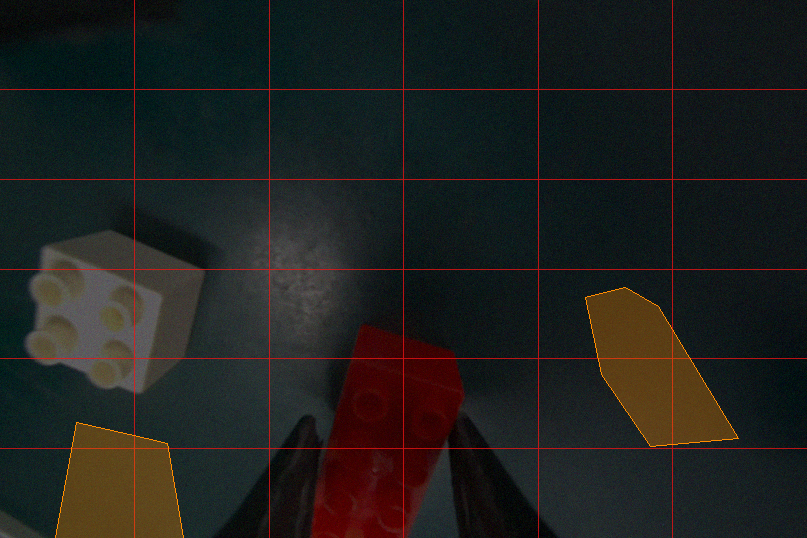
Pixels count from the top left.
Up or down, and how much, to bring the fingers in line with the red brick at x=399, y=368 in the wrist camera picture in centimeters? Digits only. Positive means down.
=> -2.9
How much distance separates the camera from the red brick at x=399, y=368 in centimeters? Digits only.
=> 8.0
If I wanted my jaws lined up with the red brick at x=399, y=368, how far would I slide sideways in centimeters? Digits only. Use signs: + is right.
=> 0.6
